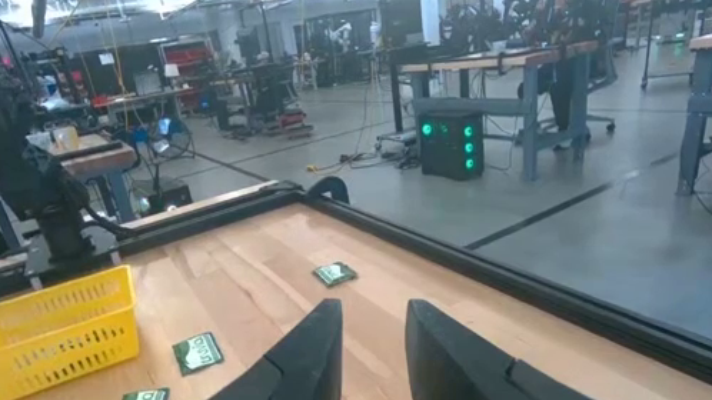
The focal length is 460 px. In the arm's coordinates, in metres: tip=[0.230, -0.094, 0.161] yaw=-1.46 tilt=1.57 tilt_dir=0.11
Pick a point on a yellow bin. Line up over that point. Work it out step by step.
Yellow bin: at (55, 335)
Spot straight below the gripper: below the picture
Gap right in the picture: about -0.267 m
Gap up in the picture: about 0.246 m
Picture right, in the arm's axes = (cos(yaw), sin(yaw)) = (cos(-1.46), sin(-1.46)) = (0.111, -0.994)
Picture up, in the arm's axes = (-sin(yaw), cos(yaw)) = (0.994, 0.111)
Move = gap right * picture right + gap up * picture up = -0.267 * (0.111, -0.994) + 0.246 * (0.994, 0.111) = (0.215, 0.293) m
Goal = tip + move = (0.230, -0.094) + (0.215, 0.293) = (0.445, 0.199) m
Distance to move = sqrt(0.215^2 + 0.293^2) = 0.363 m
Lined up already (within 0.02 m)? 0.363 >= 0.02, so no
